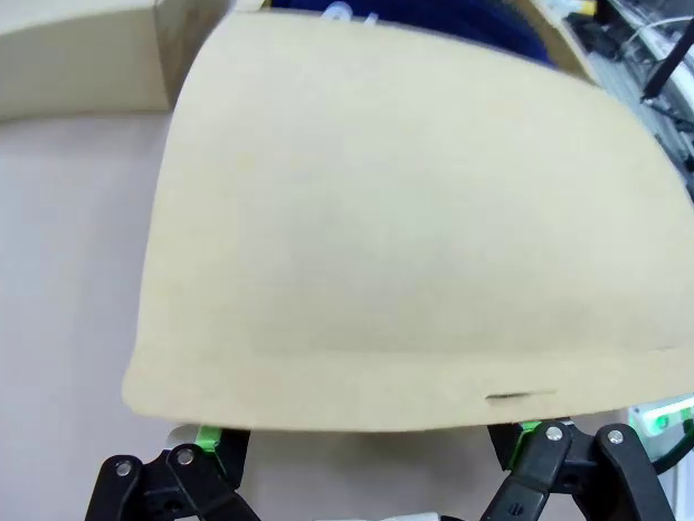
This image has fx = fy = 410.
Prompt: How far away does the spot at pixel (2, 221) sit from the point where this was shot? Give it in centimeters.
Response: 20.9 cm

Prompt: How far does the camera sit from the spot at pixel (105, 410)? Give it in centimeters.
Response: 17.2 cm

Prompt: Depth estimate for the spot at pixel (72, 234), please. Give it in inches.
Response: 8.4 in

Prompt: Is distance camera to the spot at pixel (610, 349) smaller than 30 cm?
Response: yep

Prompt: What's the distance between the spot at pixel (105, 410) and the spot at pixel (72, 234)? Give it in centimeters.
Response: 11.4 cm

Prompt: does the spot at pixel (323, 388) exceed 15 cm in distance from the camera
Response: nope

